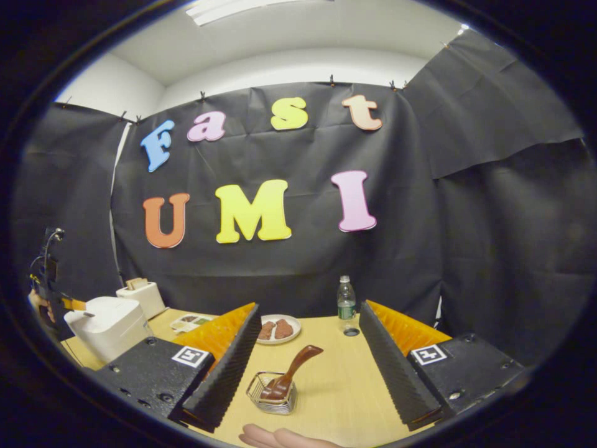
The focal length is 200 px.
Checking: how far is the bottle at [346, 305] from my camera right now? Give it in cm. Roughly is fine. 59 cm.
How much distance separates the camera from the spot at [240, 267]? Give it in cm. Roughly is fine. 86 cm.
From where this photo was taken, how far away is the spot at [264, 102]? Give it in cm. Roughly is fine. 93 cm.
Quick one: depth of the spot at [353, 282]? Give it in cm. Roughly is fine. 82 cm.
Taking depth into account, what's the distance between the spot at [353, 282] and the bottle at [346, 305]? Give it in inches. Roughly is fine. 10 in.
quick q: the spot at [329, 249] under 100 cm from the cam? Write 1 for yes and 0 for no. 1
